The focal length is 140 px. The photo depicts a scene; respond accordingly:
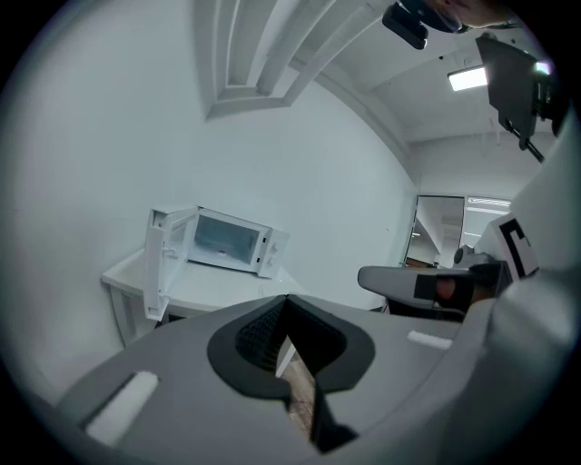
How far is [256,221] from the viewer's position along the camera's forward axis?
0.958 meters

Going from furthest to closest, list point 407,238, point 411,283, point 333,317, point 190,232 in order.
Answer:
point 407,238 → point 190,232 → point 411,283 → point 333,317

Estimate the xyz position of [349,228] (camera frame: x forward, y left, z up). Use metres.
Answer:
(1.374, -0.607, 0.033)

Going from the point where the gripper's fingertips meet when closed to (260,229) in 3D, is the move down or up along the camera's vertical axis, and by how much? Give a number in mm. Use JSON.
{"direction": "up", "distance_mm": 64}

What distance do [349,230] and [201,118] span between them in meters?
1.597

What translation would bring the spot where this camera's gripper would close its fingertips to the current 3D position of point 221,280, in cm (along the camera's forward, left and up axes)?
(39.3, 28.5, -14.2)

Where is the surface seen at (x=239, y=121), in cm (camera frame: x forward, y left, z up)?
(78.6, 36.6, 78.3)

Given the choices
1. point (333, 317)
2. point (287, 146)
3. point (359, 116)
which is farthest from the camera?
point (359, 116)

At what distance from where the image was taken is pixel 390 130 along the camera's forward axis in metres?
1.638

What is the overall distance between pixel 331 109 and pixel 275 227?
4.283 ft

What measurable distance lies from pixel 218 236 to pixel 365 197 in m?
1.499

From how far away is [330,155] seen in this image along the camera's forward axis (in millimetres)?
1148

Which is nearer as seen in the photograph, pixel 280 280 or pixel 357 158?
pixel 280 280

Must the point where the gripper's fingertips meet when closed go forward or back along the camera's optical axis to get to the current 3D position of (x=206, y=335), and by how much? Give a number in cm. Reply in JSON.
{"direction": "back", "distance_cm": 5.8}

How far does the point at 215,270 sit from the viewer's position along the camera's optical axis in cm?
56.2

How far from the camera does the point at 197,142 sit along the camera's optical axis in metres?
0.702

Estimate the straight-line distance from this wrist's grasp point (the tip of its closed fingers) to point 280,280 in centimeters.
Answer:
62.2

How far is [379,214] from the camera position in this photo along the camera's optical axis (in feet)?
5.249

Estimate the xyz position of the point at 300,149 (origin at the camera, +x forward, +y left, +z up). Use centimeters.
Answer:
(101.2, -7.3, 66.4)

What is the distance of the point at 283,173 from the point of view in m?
0.988

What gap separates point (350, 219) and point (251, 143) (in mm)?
1151

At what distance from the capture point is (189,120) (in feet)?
2.081

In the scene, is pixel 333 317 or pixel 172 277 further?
pixel 172 277

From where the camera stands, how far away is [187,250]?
47.6 centimetres

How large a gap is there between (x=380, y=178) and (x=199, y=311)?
82.14 inches

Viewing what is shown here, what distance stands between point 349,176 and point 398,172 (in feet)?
4.162
